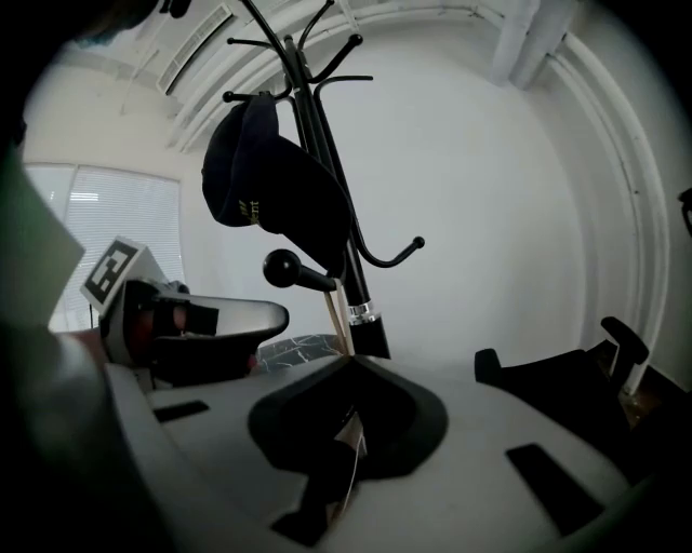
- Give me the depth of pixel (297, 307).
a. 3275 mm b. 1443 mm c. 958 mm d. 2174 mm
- c
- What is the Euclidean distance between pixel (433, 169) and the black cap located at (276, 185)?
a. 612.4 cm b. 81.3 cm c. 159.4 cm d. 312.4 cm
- b
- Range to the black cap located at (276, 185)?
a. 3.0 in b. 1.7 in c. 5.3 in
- c
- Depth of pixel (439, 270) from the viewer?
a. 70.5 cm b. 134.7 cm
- a
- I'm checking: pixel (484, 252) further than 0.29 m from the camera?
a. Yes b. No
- a
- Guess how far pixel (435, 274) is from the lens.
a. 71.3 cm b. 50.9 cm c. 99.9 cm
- a
